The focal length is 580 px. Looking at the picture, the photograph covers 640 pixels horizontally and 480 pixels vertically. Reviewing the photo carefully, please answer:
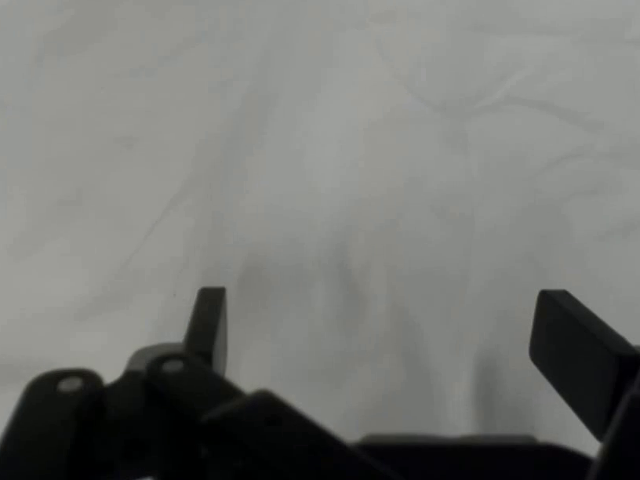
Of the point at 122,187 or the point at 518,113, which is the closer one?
the point at 122,187

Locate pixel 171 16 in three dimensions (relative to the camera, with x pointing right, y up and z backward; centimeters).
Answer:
(-5.6, 8.4, -21.0)

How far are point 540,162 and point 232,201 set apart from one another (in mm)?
119

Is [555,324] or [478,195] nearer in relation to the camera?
[555,324]

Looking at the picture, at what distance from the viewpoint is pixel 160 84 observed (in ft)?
0.69

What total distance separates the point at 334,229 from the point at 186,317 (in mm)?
64

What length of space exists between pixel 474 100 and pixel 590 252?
2.88 inches

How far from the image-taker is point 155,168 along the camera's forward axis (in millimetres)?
208

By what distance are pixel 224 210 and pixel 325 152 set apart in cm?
4.4

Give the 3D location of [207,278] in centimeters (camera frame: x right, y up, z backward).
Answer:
(-4.2, -1.4, -21.0)

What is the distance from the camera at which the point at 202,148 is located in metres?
0.21

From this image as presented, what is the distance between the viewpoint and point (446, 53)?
22.4cm

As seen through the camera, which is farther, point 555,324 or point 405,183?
point 405,183

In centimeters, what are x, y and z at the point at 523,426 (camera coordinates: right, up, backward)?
(7.6, -7.0, -22.5)

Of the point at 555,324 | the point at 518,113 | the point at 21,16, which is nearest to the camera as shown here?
the point at 555,324

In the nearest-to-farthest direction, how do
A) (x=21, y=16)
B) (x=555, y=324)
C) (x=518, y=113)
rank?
(x=555, y=324), (x=21, y=16), (x=518, y=113)

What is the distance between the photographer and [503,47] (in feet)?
0.75

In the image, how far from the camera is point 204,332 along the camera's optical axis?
0.13 meters

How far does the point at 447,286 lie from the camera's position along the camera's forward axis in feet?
0.73

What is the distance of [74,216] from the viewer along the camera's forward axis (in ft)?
0.67

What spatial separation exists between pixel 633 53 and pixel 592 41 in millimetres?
17

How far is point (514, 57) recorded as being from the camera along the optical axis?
228 millimetres

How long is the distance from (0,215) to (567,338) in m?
0.19
